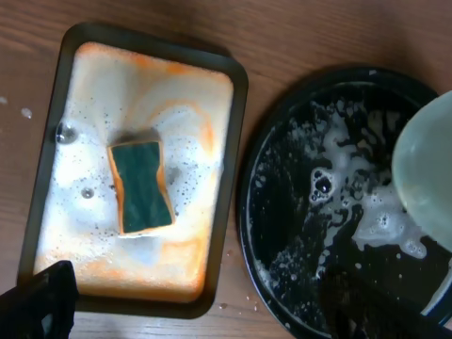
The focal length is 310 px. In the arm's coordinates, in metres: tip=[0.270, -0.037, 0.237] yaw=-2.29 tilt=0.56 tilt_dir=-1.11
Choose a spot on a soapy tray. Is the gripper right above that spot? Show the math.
Soapy tray: at (92, 226)
Where the gripper would land: (145, 214)
Error right in the picture ≈ -0.052 m
Error up in the picture ≈ -0.014 m
Picture right, in the arm's axes = (cos(yaw), sin(yaw)) = (cos(-2.29), sin(-2.29)) = (-0.659, -0.752)
Picture up, in the arm's axes = (-sin(yaw), cos(yaw)) = (0.752, -0.659)
Move = error right × picture right + error up × picture up = -0.052 × (-0.659, -0.752) + (-0.014) × (0.752, -0.659) = (0.024, 0.048) m
Target = tip + move = (0.270, -0.037) + (0.024, 0.048) = (0.294, 0.011) m
Distance to move = √(0.024² + 0.048²) = 0.054 m
Lined up (within 0.02 m)? 0.054 ≥ 0.02, so no
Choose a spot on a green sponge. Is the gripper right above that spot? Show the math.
Green sponge: at (141, 184)
Where the gripper would land: (145, 214)
Error right in the picture ≈ -0.005 m
Error up in the picture ≈ 0.030 m
Picture right, in the arm's axes = (cos(yaw), sin(yaw)) = (cos(-2.29), sin(-2.29)) = (-0.659, -0.752)
Picture up, in the arm's axes = (-sin(yaw), cos(yaw)) = (0.752, -0.659)
Move = error right × picture right + error up × picture up = -0.005 × (-0.659, -0.752) + 0.030 × (0.752, -0.659) = (0.026, -0.016) m
Target = tip + move = (0.270, -0.037) + (0.026, -0.016) = (0.296, -0.053) m
Distance to move = √(0.026² + (-0.016)²) = 0.031 m
Lined up (within 0.02 m)? 0.031 ≥ 0.02, so no
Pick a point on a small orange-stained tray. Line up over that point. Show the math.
Small orange-stained tray: at (54, 113)
Where the gripper would land: (145, 214)
Error right in the picture ≈ -0.093 m
Error up in the picture ≈ 0.100 m
Picture right, in the arm's axes = (cos(yaw), sin(yaw)) = (cos(-2.29), sin(-2.29)) = (-0.659, -0.752)
Picture up, in the arm's axes = (-sin(yaw), cos(yaw)) = (0.752, -0.659)
Move = error right × picture right + error up × picture up = -0.093 × (-0.659, -0.752) + 0.100 × (0.752, -0.659) = (0.136, 0.004) m
Target = tip + move = (0.270, -0.037) + (0.136, 0.004) = (0.406, -0.033) m
Distance to move = √(0.136² + 0.004²) = 0.136 m
Lined up already (within 0.02 m)? 0.136 ≥ 0.02, so no
